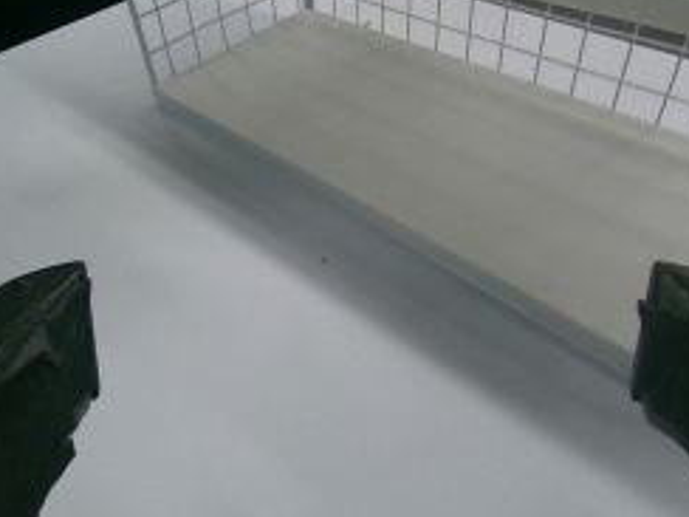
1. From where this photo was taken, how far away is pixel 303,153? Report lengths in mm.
353 mm
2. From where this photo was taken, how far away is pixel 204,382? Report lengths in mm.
267 mm
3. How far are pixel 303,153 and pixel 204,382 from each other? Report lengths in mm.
149 mm
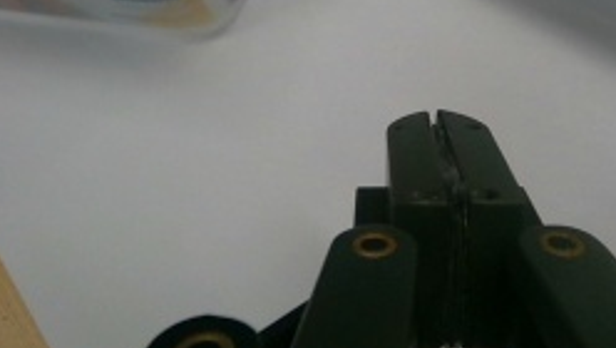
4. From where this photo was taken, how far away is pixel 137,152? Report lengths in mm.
216 mm
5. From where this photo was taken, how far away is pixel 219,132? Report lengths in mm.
211 mm
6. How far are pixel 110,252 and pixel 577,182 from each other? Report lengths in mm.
159 mm
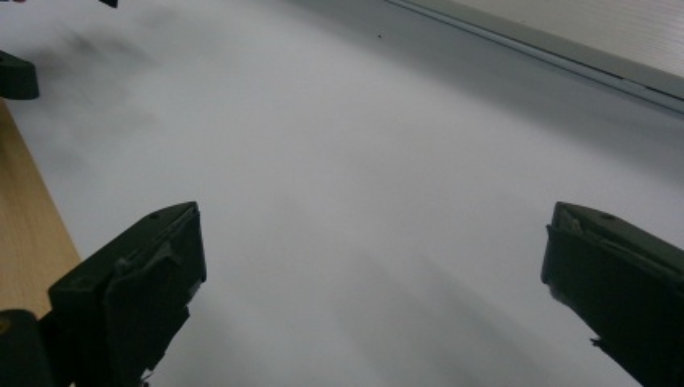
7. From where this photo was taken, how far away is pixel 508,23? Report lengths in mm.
193 mm
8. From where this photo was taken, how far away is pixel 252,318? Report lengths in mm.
138 mm
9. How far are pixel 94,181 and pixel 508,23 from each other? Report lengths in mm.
244 mm
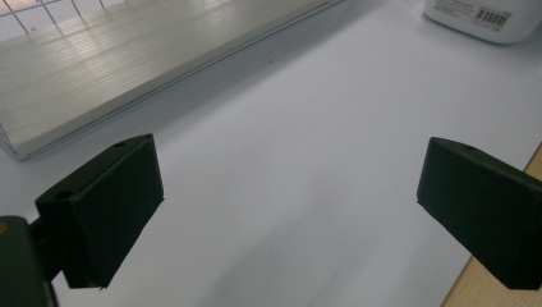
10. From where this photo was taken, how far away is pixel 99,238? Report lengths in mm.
65 mm
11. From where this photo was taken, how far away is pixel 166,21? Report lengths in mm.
283 mm
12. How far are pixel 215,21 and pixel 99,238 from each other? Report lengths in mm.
267 mm
